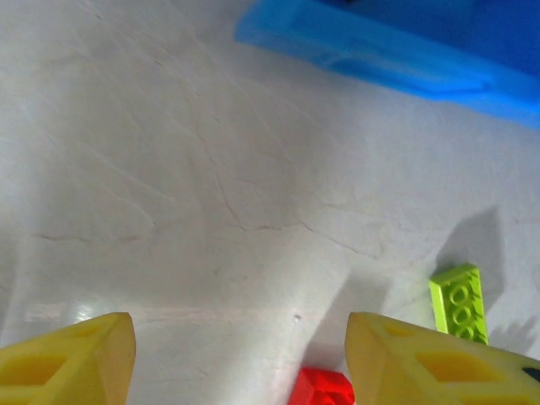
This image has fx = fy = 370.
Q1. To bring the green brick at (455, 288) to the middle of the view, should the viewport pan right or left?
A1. right

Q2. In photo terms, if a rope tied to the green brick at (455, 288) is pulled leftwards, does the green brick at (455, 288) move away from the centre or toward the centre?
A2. toward the centre

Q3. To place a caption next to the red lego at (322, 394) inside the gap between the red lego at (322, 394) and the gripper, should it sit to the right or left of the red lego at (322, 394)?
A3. left

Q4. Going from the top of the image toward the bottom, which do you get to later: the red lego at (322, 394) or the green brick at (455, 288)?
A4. the red lego

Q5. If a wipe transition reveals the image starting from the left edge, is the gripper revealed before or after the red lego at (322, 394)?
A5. before

